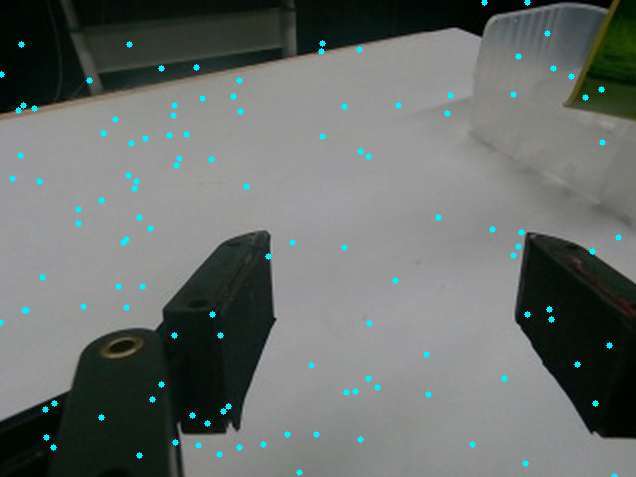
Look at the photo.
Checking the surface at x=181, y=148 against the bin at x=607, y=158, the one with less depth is the bin at x=607, y=158.
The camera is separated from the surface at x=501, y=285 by 0.24 m.
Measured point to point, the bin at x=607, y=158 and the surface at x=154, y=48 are 1.60 m apart.
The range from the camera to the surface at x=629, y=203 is 0.27 m.
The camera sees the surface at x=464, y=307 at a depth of 0.23 m.
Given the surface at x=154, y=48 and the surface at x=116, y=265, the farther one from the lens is the surface at x=154, y=48.
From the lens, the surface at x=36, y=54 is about 1.47 m away.
